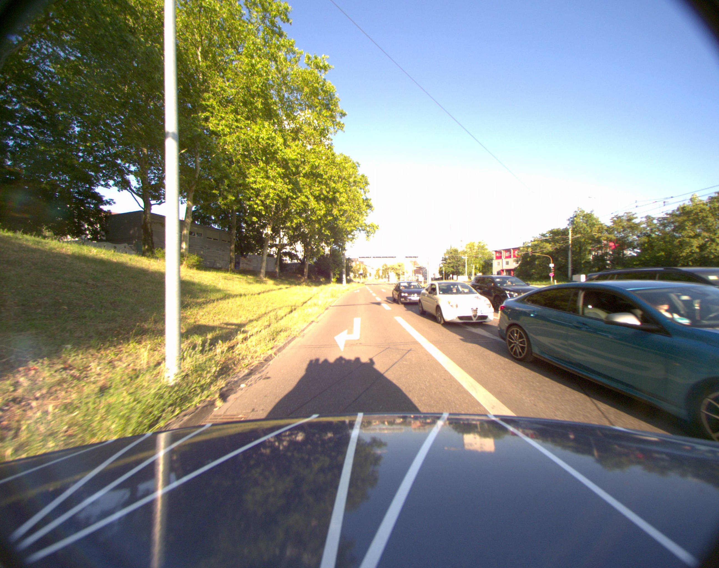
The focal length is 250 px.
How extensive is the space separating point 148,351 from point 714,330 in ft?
28.0

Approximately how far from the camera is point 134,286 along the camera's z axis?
948 centimetres

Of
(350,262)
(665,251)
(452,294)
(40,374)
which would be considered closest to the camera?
(40,374)

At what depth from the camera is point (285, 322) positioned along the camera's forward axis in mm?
9884

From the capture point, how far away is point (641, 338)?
254 cm

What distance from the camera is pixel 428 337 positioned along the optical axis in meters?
7.19

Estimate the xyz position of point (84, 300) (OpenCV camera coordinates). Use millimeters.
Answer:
(-7442, 365, 6789)

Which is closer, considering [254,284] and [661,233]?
[254,284]

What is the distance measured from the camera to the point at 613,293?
346cm

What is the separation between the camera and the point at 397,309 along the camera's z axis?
46.5 feet

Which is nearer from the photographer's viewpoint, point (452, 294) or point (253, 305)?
point (452, 294)

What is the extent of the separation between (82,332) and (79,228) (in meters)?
30.8

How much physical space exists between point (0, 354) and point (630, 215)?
6266cm

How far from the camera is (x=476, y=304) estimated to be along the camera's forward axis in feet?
26.2

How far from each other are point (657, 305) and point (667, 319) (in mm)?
981

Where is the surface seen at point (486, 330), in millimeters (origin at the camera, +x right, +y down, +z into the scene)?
(3989, 1376, 8042)

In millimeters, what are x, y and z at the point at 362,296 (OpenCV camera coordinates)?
(208, 950, 25254)

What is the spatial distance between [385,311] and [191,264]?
13135mm

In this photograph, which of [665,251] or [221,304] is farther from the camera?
[665,251]

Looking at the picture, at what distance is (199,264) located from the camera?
1770 centimetres

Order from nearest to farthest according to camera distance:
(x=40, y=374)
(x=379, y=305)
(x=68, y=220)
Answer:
(x=40, y=374) < (x=379, y=305) < (x=68, y=220)

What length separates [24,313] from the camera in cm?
523

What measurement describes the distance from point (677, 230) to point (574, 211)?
1910 centimetres
